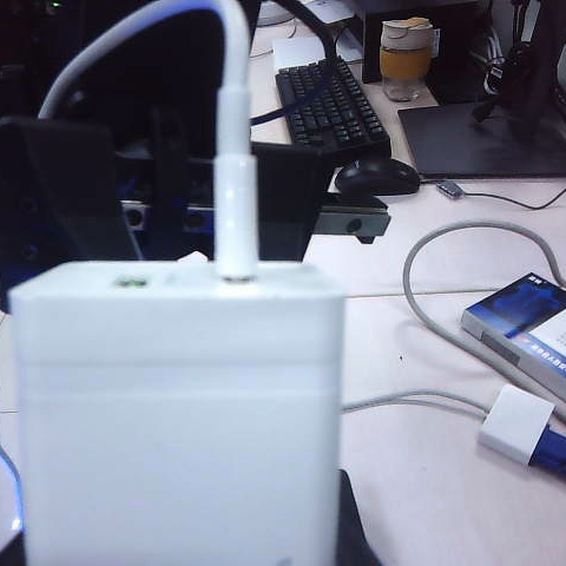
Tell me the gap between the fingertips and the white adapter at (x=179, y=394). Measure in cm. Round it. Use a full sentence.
The separation between the fingertips and the white adapter at (x=179, y=394) measures 3 centimeters.
